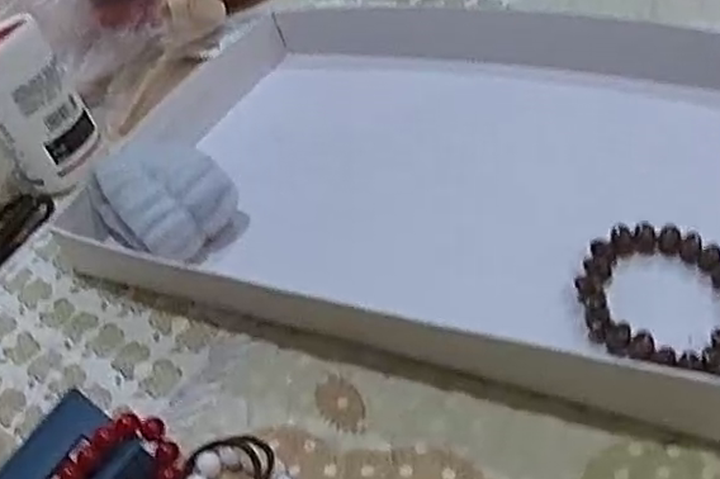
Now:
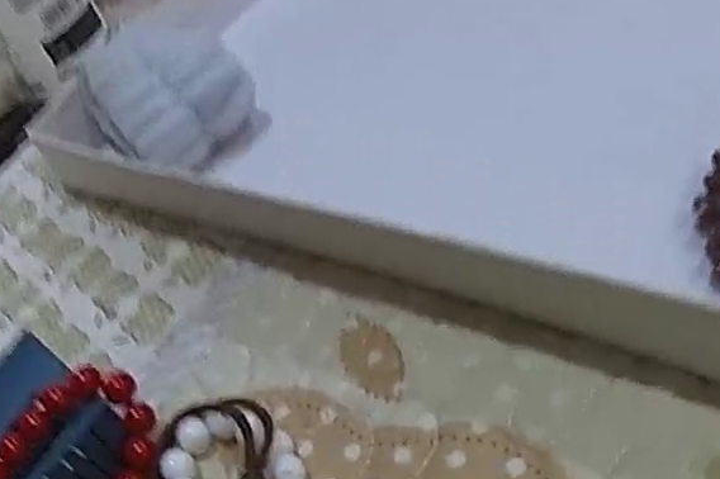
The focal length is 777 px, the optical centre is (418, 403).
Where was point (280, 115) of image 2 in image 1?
[255, 215]
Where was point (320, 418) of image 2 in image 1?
[303, 448]
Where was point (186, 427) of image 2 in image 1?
[203, 458]
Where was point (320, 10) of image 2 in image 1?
[283, 124]
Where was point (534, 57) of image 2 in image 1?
[457, 167]
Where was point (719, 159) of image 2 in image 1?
[595, 246]
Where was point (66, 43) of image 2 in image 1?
[65, 145]
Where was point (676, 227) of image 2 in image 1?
[562, 298]
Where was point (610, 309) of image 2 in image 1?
[510, 360]
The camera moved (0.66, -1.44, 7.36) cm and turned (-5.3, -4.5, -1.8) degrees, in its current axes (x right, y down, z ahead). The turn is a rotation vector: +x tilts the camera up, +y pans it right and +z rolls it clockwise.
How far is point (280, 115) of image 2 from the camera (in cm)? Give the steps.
In image 1: (255, 215)
Lens distortion: too large to triangulate
Estimated depth: about 27.7 cm
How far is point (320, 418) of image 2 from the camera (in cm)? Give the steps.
In image 1: (303, 448)
Lens distortion: small
With the camera's turn undone = (303, 448) rotated by (5.3, 4.5, 1.8) degrees = (365, 373)
Disparity in x = 365 - 320 = 45 px
Pixels from centre = 365 - 418 = -53 px
Depth = (focal length * move right - pixels from centre * move ahead) / disparity = (777 * 0.66 - (-53) * 7.36) / 45 = (512.82 - (-390.08)) / 45 = 902.9 / 45 = 20.1 cm
